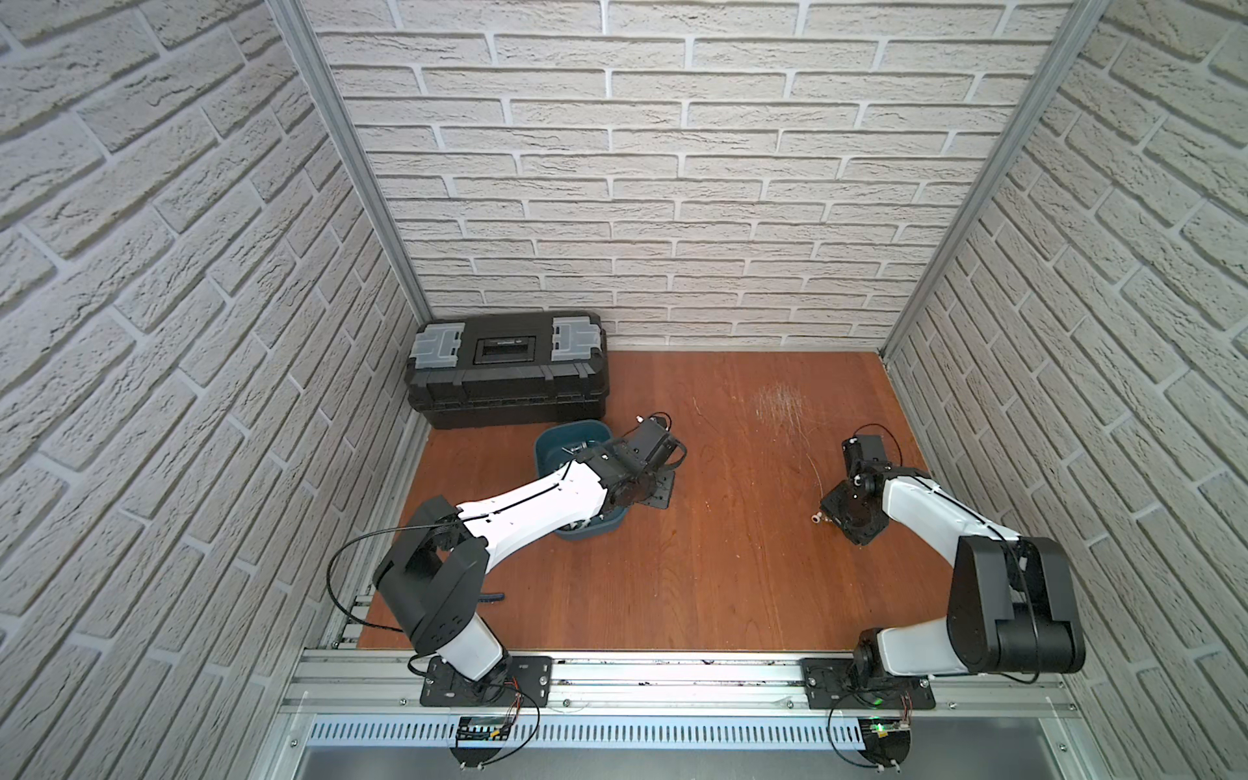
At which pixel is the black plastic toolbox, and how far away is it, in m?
(500, 368), 0.948 m
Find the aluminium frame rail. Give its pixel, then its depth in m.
(588, 683), 0.769 m
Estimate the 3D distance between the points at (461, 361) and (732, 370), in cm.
64.6
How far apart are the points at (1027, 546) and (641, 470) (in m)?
0.43
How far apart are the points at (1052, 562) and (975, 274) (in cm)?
70.4
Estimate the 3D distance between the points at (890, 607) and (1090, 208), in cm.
70.7
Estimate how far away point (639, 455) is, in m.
0.66
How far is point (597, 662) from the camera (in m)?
0.79
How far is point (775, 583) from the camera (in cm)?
86.0
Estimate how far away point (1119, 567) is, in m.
0.66
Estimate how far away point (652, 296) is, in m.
1.15
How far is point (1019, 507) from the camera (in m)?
0.84
